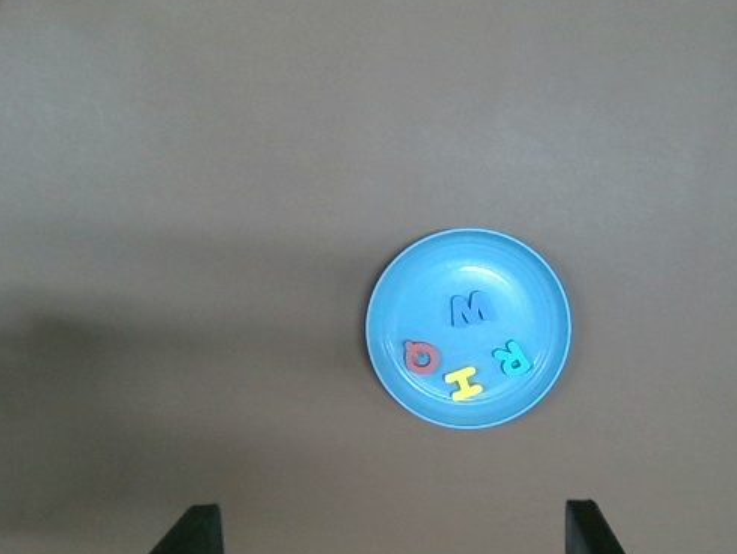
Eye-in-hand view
- The blue plate at pixel x=468, y=313 right of the gripper?
- yes
- Is the blue plate at pixel x=468, y=313 beyond where the jaws end up after a 0.22 metres advance along their pointing direction?
- yes
